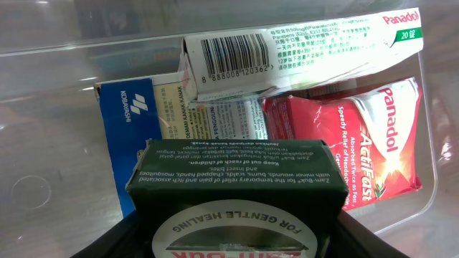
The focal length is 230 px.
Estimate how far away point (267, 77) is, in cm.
9.5
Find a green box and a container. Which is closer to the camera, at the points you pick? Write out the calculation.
Green box: at (233, 178), depth ≈ 6.6 cm
Container: at (58, 79), depth ≈ 14.3 cm
Comparison: 6.6 < 14.3
Closer to the camera: green box
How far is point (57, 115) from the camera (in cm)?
14.3
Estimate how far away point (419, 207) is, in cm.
23.0
